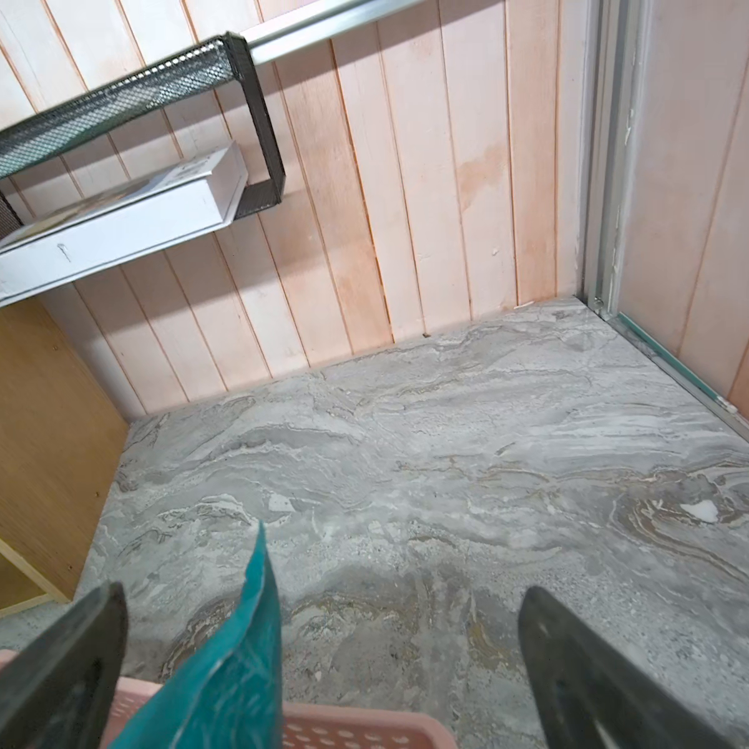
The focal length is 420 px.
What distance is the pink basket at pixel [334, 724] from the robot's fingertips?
roughly 18.5 cm

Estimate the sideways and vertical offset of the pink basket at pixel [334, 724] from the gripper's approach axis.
right: 0.6 cm / down: 17.5 cm

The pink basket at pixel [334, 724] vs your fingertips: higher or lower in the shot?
lower

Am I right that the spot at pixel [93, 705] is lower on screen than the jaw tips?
yes

